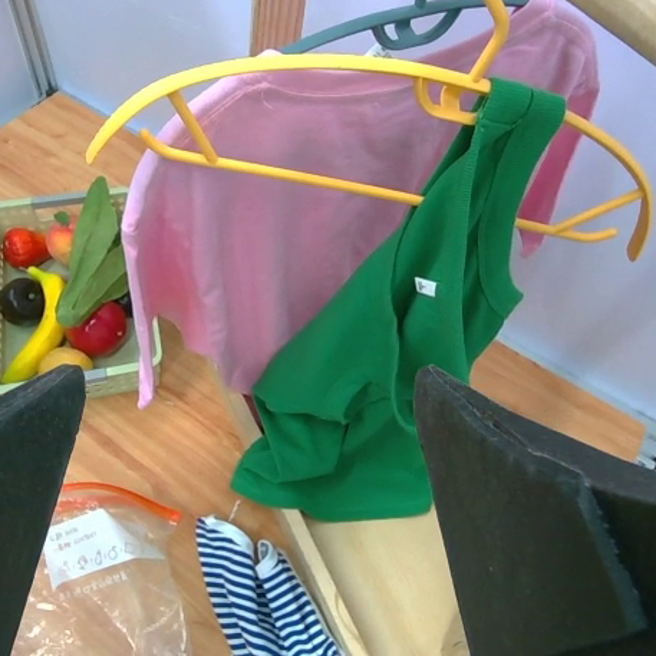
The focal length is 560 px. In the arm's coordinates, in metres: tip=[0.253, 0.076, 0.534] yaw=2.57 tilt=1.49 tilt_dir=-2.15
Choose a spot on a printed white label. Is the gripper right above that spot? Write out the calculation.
Printed white label: pixel (427, 286)
Spot straight below the gripper: (217, 619)
Gap right in the image ~ 0.130 m
Gap up in the image ~ 0.164 m
Image right, in the arm's axes = (cos(yaw), sin(yaw)) = (cos(2.57), sin(2.57)) = (-0.841, 0.541)
Image up, in the arm's axes = (-sin(yaw), cos(yaw)) = (-0.541, -0.841)
Move = gap right * image right + gap up * image up = 0.130 * (-0.841, 0.541) + 0.164 * (-0.541, -0.841) = (-0.198, -0.068) m
Target = tip + move = (0.253, 0.076) + (-0.198, -0.068) = (0.055, 0.008) m
Distance to move = sqrt((-0.198)**2 + (-0.068)**2) = 0.209 m
Lined up (within 0.02 m)? 0.209 >= 0.02, so no
